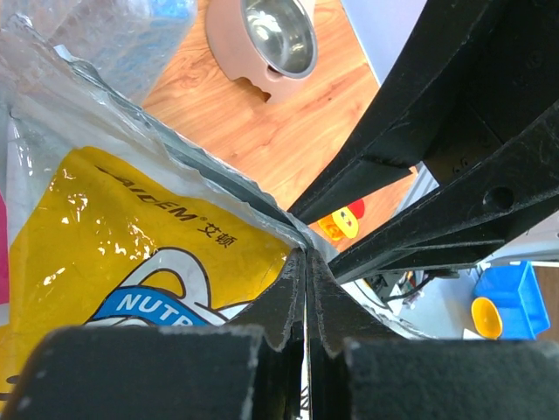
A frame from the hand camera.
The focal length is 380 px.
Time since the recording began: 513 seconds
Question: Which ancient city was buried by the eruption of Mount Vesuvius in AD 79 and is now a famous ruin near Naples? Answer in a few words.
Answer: Pompeii

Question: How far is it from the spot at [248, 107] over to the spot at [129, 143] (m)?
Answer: 0.382

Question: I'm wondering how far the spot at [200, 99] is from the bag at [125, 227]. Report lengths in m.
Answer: 0.333

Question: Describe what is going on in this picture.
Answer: A black gripper is at the edge of a plastic package with yellow printing on it. Behind it is a wood-look floor with a bowl, and a few brightly coloured items, including something blue, are off to the right.

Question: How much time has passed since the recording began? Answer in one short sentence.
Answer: 513 seconds have passed since the recording began.

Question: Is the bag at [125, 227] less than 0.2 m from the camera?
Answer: yes

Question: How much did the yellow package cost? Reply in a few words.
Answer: Can't tell from the photo.

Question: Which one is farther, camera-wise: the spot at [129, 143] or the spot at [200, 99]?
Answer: spot at [200, 99]

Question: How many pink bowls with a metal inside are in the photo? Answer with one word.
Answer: One

